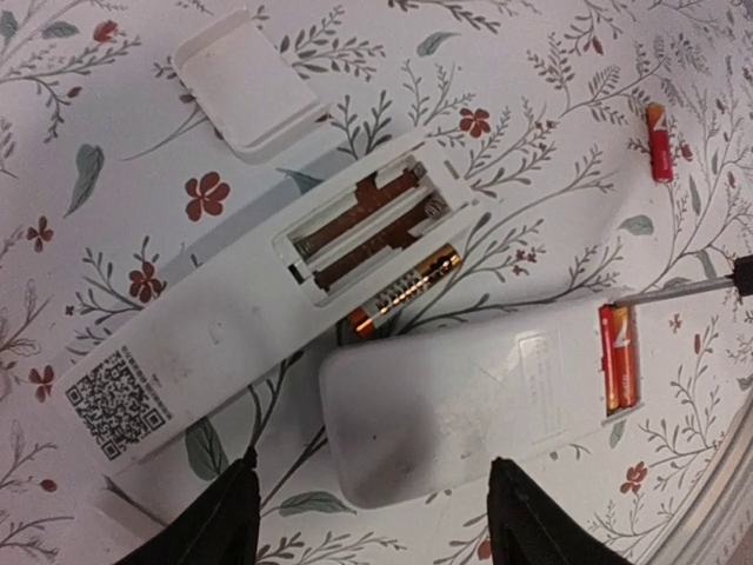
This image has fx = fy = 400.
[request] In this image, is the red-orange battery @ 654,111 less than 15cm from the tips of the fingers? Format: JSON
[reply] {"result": false}
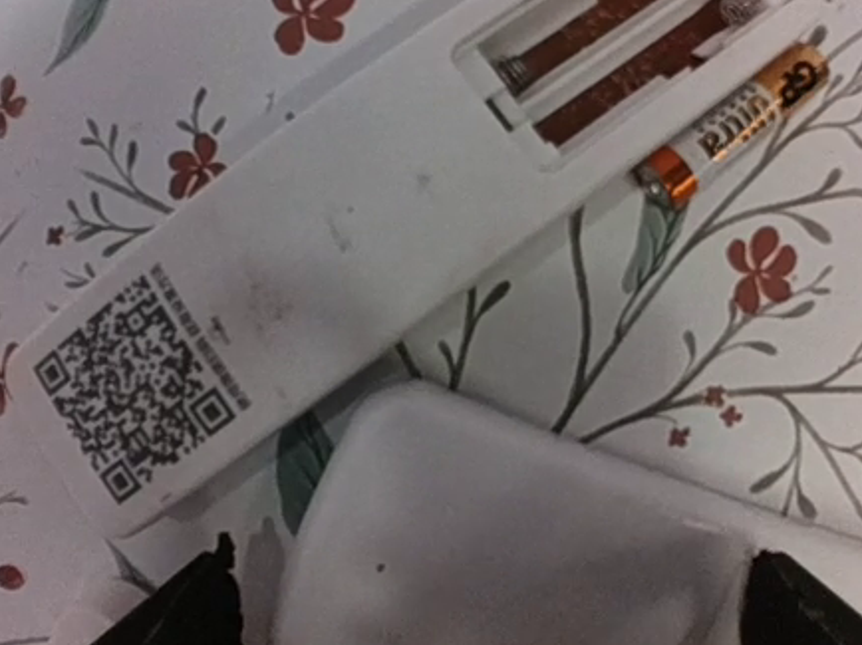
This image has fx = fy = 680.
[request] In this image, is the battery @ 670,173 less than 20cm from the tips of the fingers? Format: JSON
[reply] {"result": true}
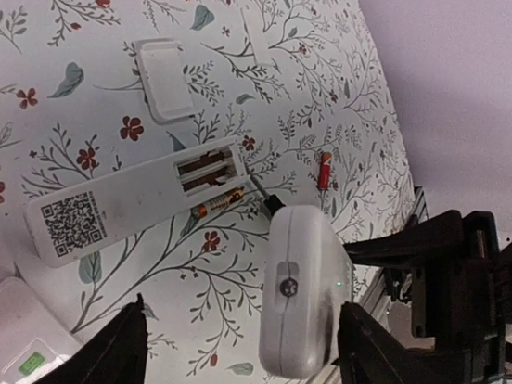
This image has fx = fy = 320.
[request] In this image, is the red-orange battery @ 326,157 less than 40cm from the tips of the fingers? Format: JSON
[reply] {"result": true}
